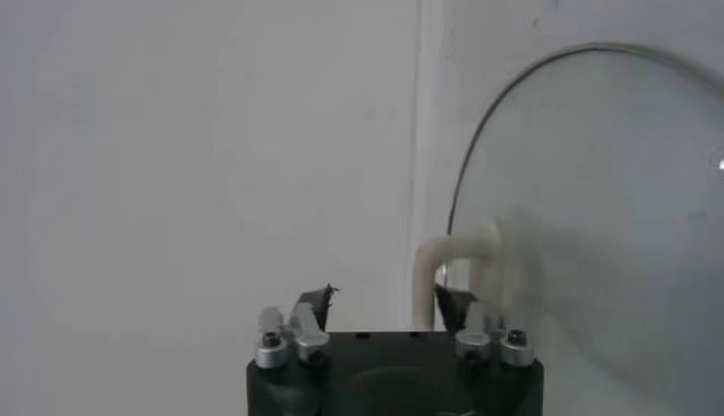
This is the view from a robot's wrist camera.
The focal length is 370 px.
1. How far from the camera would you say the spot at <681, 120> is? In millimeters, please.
123 millimeters
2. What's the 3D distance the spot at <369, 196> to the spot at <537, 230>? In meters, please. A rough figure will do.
0.32 meters
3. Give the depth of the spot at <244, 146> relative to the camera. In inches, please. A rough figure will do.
19 inches
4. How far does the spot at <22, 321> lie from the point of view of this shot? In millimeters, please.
452 millimeters
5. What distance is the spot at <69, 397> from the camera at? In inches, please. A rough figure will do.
18 inches
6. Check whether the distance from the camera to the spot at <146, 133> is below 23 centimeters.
no
